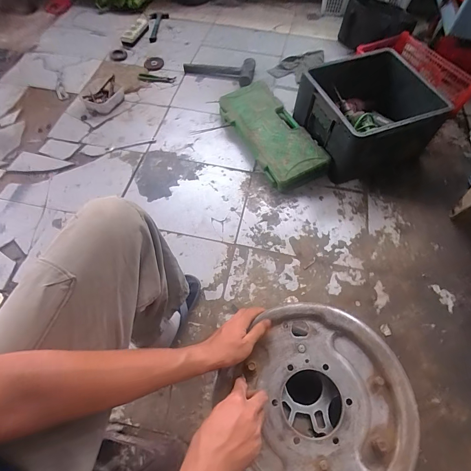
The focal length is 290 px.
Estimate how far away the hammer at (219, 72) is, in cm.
129.9
